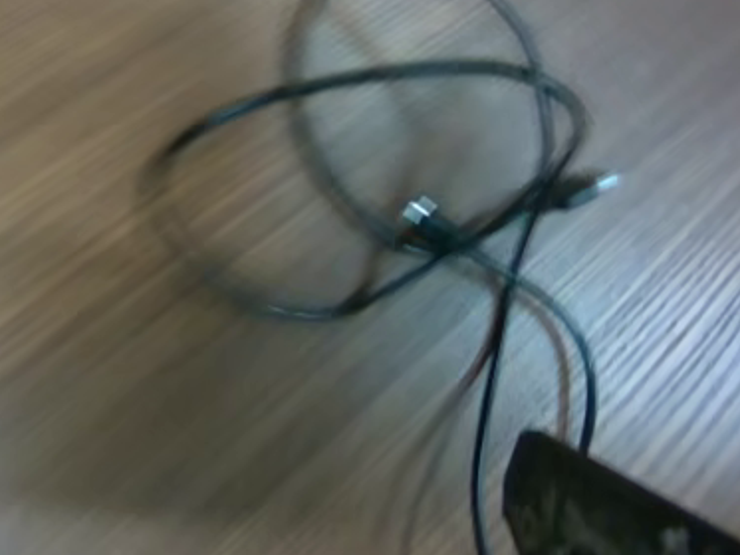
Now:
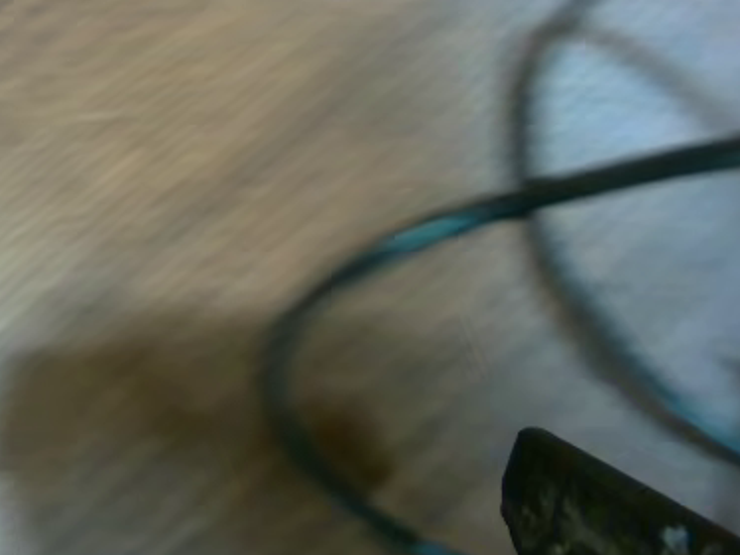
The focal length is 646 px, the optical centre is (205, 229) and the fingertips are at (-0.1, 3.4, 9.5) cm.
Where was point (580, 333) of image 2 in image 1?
[310, 167]
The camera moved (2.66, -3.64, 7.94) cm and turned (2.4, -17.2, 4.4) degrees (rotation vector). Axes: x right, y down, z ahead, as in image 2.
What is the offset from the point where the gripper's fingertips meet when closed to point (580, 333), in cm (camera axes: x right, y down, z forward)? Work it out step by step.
In image 1: (310, 167)
Lens distortion: small
Without the rotation = (310, 167) rotated by (-2.4, 17.2, -4.4) degrees = (520, 173)
Disparity in y = 173 - 333 = -160 px
Pixels from centre = 173 - 229 = -56 px
Depth = (focal length × move down - pixels from centre × move ahead) / disparity = (646 × (-3.64) - (-56) × 7.94) / (-160) = (-2351.44 - (-444.64)) / (-160) = -1906.8 / (-160) = 11.9 cm
Right of the camera = (x - centre x) × depth / focal length = (580 - 205) × 11.9 / 646 = 6.9 cm
Down from the camera = (y - centre y) × depth / focal length = (333 - 229) × 11.9 / 646 = 1.9 cm
Offset = (right, down, depth) - fingertips = (6.9, 1.9, 11.9) - (-0.1, 3.4, 9.5) = (7.0, -1.5, 2.4) cm
Would closing now pinch that exact spot? no
